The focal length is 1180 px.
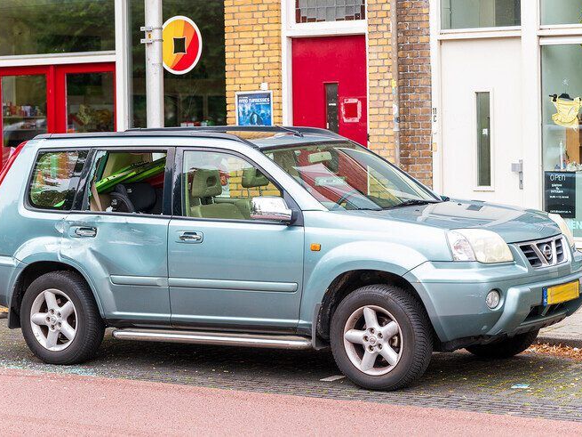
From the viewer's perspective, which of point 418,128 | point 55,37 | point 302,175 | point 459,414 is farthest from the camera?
point 55,37

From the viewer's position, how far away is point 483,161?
42.4ft

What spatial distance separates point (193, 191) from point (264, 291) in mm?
1026

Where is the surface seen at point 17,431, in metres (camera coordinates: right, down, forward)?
(-1.59, 1.24, 6.87)

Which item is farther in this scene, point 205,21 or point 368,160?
point 205,21

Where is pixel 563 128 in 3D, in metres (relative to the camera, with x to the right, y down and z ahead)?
(2.90, -0.95, 12.58)

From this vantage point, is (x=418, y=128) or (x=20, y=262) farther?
(x=418, y=128)

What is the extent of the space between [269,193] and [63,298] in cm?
195

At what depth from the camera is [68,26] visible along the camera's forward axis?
15.9 metres

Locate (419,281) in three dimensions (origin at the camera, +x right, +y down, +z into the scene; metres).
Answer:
(0.83, 0.41, 7.65)

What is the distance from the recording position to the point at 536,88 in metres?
12.5

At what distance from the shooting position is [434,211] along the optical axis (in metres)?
8.39

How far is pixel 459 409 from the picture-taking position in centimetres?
728

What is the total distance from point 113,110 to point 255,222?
306 inches

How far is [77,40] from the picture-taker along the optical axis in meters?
15.8

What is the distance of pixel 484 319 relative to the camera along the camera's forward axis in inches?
298

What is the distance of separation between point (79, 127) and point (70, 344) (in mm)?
7276

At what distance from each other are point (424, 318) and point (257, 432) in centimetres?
157

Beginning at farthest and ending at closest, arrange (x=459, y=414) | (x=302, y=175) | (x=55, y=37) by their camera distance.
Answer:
(x=55, y=37)
(x=302, y=175)
(x=459, y=414)

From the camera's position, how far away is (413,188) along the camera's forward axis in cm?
921

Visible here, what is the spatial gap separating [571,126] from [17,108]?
7805 millimetres

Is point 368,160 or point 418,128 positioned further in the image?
point 418,128

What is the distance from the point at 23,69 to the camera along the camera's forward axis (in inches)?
640
